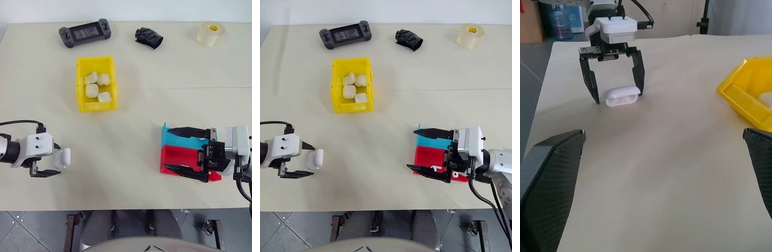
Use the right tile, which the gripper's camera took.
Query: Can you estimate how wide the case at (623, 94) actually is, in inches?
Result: 1.2 in.
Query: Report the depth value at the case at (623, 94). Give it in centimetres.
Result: 38.9 cm.
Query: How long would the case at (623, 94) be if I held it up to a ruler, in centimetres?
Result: 5.9 cm.
